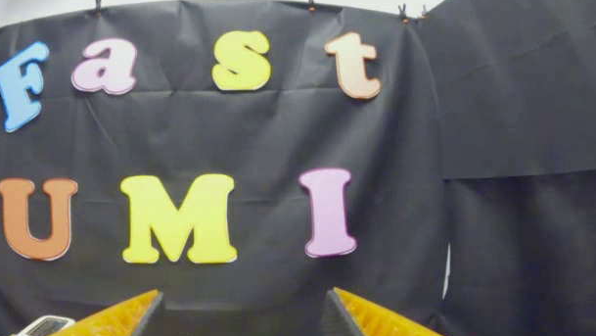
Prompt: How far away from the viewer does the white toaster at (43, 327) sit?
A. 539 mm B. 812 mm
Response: A

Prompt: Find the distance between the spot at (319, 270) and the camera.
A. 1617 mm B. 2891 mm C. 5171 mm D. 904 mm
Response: D

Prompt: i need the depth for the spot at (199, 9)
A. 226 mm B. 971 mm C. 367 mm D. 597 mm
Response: B

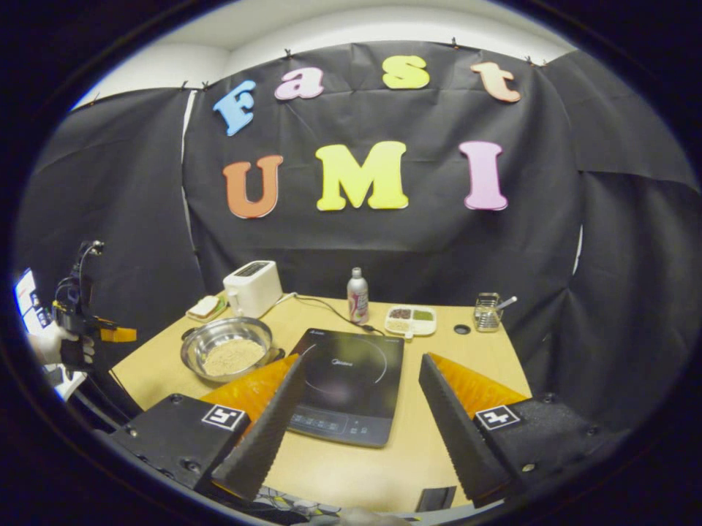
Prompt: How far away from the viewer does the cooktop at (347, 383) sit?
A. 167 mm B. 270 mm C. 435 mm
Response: C

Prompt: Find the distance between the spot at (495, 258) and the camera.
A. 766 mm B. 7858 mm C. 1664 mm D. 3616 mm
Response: A

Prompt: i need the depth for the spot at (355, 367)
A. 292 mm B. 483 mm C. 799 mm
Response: B

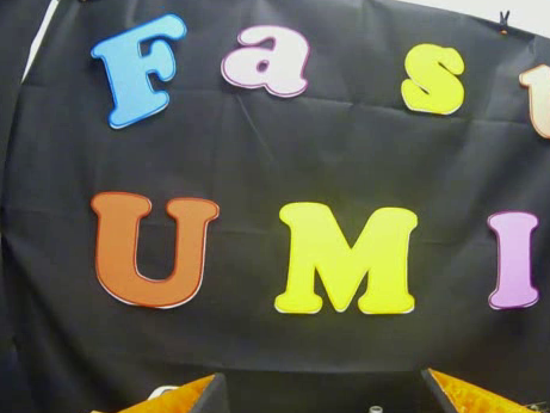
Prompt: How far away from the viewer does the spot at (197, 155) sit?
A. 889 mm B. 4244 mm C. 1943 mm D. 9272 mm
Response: A

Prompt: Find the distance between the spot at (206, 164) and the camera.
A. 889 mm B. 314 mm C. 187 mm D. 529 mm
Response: A

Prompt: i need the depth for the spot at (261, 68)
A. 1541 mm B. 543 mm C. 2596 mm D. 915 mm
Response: D

